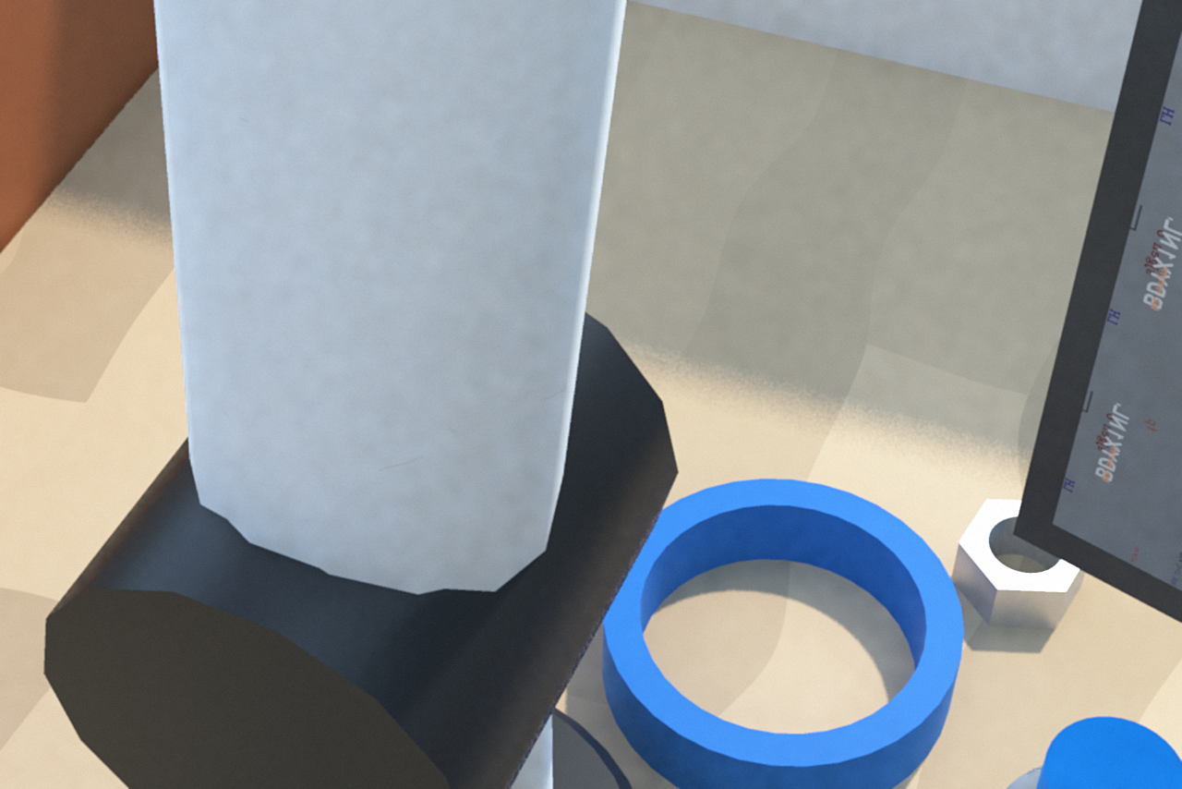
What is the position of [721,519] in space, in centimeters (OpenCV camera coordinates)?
(3.6, 3.5, 58.0)

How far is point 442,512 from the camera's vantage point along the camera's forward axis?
34.5cm

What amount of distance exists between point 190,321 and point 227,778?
0.101m

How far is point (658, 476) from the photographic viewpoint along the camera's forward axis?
0.418 metres

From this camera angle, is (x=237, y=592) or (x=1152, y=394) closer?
(x=237, y=592)

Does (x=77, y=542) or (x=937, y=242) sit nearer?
(x=77, y=542)

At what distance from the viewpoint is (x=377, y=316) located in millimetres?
307

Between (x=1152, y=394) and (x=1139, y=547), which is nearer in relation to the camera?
(x=1152, y=394)

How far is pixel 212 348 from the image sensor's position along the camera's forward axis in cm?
32.9

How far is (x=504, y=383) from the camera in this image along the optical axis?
328 mm

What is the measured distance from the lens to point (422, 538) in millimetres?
347

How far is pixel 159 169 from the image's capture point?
713 millimetres

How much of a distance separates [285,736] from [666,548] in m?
0.216

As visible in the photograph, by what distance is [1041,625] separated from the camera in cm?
58.0

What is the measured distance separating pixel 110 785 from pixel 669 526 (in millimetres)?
164

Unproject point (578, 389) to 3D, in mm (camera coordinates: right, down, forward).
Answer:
(-2, -1, 397)

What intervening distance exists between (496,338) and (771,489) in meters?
0.276

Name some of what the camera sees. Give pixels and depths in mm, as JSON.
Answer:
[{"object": "nut", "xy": [1004, 585], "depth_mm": 570}]
